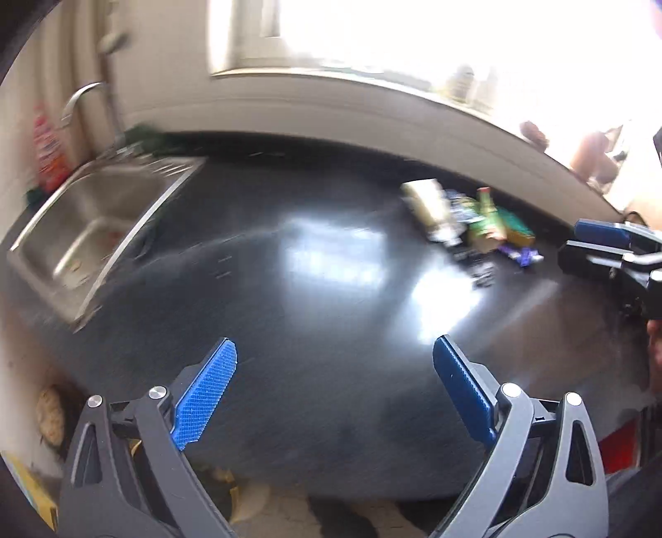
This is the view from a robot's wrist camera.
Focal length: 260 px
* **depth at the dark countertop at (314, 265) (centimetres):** 30.9
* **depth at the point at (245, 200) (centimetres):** 37.2
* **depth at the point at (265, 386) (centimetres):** 21.2
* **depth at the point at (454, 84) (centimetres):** 33.7
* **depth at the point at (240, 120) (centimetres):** 43.6
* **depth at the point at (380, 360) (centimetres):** 24.3
